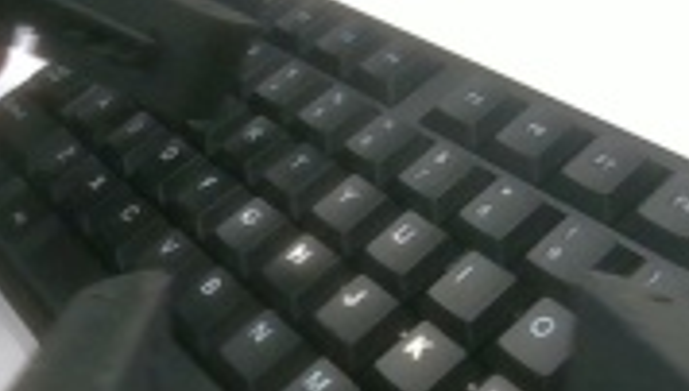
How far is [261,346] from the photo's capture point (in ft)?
0.564

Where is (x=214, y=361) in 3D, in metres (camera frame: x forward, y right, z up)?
(0.177, -0.028, -0.036)

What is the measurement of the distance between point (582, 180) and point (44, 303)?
0.129 m

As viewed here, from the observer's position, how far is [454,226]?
0.185m

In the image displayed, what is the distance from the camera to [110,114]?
0.794ft

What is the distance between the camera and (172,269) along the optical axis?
0.194 metres

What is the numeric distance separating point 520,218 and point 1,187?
0.144 meters

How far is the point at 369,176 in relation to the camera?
0.203m

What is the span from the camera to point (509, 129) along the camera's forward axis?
0.197 m

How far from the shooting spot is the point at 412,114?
21.5 cm

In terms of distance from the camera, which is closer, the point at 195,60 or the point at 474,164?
the point at 195,60

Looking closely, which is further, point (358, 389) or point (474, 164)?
point (474, 164)

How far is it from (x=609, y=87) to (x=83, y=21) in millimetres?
141

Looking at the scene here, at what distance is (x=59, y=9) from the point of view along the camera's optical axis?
0.515ft

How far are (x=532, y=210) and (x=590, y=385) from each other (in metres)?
0.094

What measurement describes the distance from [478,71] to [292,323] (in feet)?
0.271

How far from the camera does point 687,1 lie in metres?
0.253

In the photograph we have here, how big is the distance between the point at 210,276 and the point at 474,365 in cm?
6.4

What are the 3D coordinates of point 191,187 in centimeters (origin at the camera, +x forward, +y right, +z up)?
(21.1, -3.9, 0.2)

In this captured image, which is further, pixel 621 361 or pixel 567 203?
pixel 567 203

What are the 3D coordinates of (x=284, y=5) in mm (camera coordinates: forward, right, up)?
(259, -19, 57)

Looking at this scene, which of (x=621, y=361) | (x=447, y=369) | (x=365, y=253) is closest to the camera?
(x=621, y=361)

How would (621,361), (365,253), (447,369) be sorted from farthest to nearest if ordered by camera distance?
(365,253) > (447,369) > (621,361)
